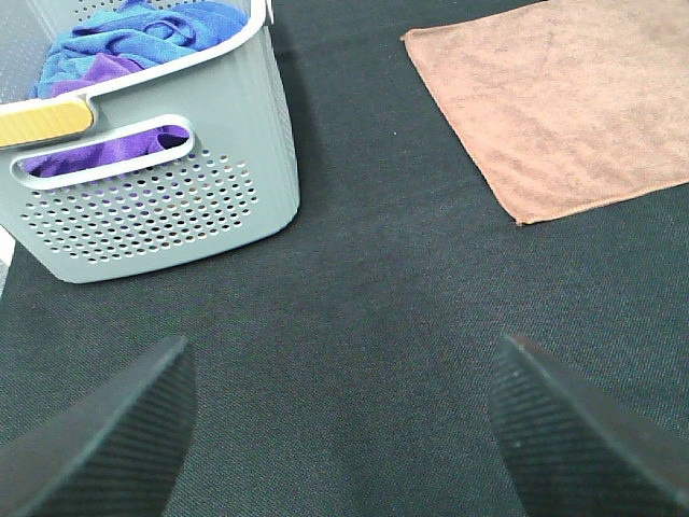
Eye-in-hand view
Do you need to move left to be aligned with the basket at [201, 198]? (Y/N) Y
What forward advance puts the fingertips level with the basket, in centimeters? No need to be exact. Approximately 30 centimetres
